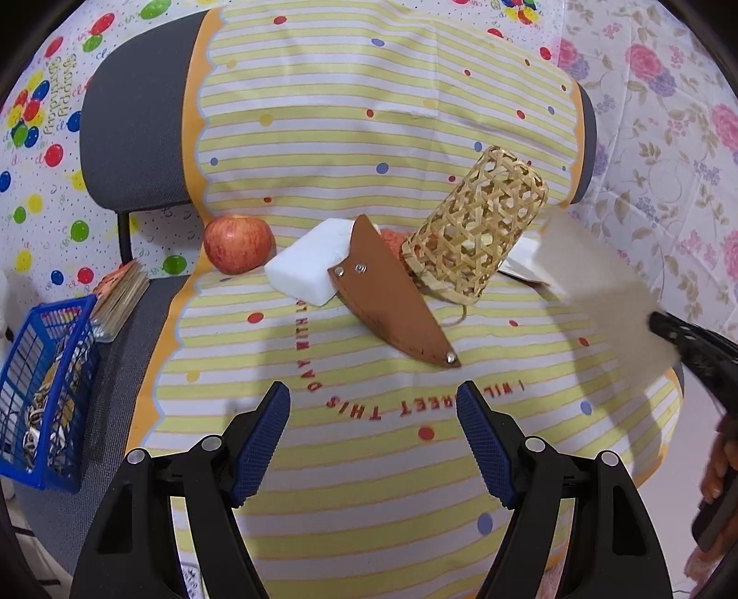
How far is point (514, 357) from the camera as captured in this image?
21.5cm

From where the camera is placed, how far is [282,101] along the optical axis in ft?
0.731

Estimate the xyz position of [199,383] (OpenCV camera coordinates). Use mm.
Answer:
(-127, 51, 178)

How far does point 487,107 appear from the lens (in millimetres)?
274

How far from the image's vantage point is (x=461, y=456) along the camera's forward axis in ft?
0.486

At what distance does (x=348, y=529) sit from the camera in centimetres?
11.6

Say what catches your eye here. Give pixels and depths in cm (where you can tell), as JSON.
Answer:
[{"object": "blue wire-mesh basket", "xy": [42, 392]}, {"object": "white block", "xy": [305, 267], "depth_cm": 23.8}, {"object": "grey padded chair", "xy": [134, 138]}]

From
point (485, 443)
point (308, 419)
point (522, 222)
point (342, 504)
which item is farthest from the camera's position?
point (522, 222)

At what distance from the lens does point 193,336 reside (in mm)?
213

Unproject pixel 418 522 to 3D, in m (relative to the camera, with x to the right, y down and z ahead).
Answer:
(0.025, 0.110, 0.119)

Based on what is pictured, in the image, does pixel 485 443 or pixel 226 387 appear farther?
pixel 226 387

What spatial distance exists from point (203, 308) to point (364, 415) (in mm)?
186

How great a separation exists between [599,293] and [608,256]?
41 millimetres

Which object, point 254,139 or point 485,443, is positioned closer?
point 485,443

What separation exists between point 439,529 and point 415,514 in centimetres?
1.6

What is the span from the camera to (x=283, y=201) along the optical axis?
0.990ft

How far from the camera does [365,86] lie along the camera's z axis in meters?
0.230

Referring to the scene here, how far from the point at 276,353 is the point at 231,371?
0.122 feet
